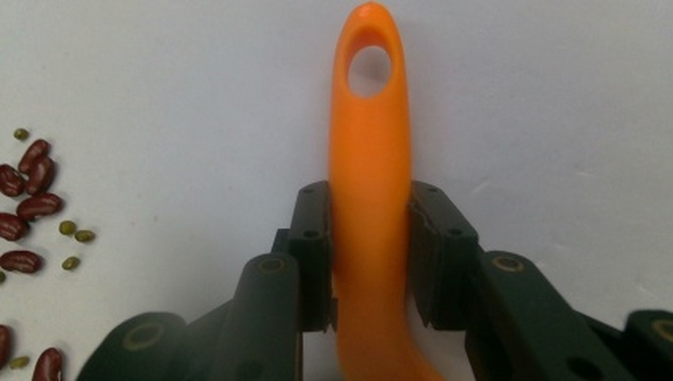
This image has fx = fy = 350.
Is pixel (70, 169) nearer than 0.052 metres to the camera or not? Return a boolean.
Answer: False
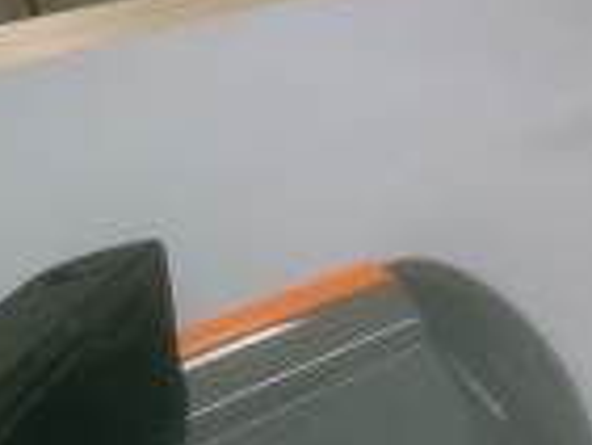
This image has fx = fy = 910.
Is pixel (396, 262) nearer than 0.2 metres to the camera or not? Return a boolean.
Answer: False
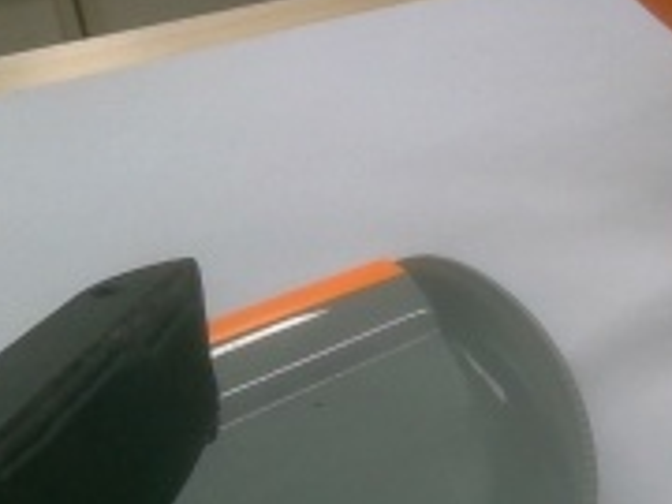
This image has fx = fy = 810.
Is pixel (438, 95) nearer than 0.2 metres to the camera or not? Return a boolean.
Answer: False
